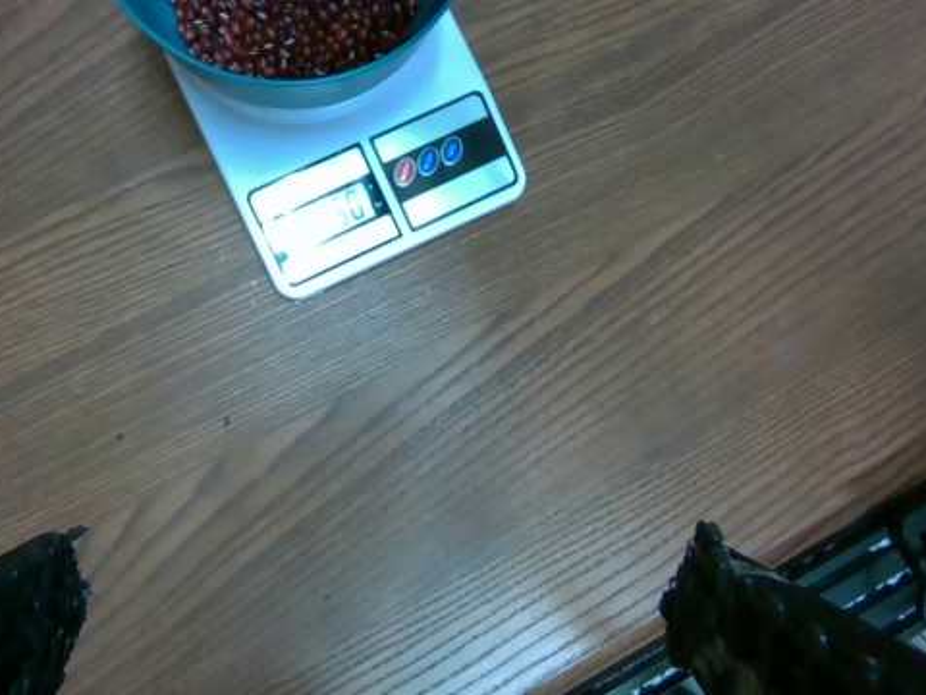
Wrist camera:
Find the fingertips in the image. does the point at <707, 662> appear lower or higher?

lower

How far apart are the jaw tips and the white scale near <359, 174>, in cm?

27.6 centimetres

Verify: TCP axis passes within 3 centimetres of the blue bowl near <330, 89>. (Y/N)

N

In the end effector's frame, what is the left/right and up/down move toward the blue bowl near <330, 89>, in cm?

2.6 centimetres left; 5.4 centimetres up

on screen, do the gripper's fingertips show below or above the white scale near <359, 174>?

below

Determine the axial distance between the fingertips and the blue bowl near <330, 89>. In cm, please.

22.6 centimetres

